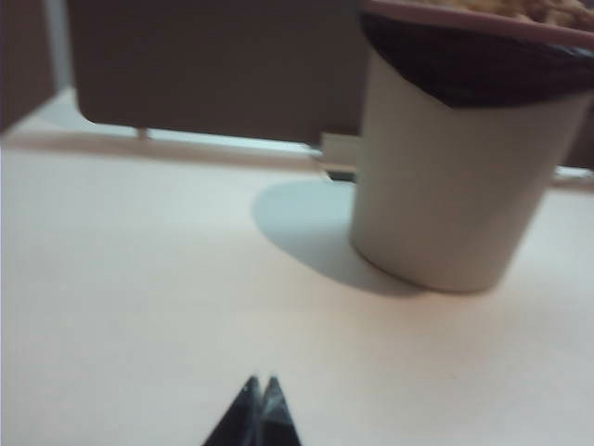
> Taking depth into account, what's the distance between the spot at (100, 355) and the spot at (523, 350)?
35.4 cm
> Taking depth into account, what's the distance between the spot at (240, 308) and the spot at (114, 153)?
42.2 cm
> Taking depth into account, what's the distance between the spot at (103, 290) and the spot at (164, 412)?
14.5 cm
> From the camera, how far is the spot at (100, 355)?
30.8 cm
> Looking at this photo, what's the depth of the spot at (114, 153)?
66.7 cm
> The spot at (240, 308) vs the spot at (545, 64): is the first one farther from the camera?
Yes
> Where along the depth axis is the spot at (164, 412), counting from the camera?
27.5 cm
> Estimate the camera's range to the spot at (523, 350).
38.1 cm
